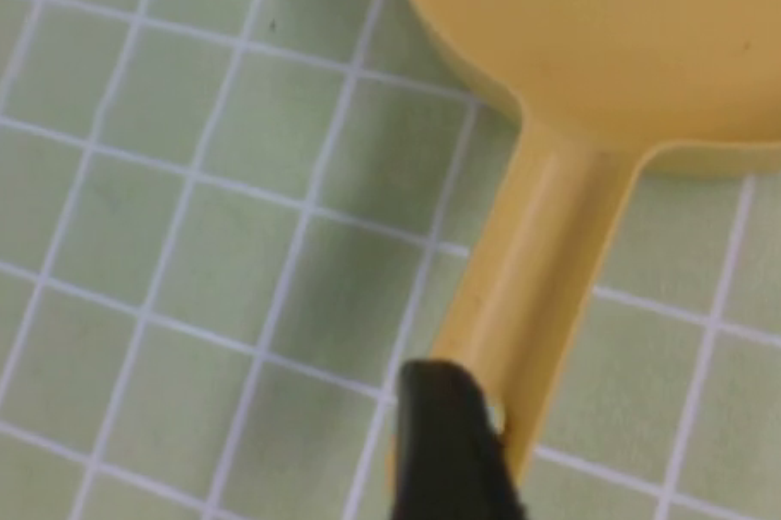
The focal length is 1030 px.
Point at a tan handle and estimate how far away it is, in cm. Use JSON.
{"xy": [508, 330], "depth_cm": 25.2}
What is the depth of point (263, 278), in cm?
32.8
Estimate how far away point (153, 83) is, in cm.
35.6
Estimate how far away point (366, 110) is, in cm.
33.4
